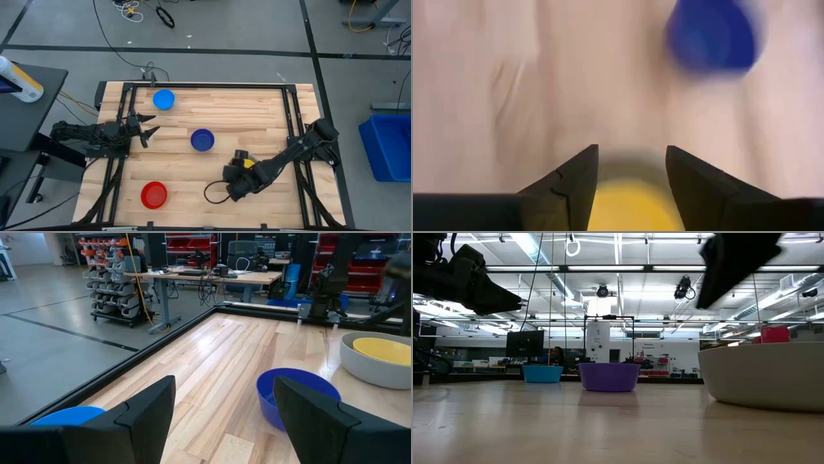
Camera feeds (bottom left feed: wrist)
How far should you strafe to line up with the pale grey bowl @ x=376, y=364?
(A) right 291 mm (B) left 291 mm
A
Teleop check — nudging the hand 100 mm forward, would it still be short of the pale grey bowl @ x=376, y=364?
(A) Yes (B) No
A
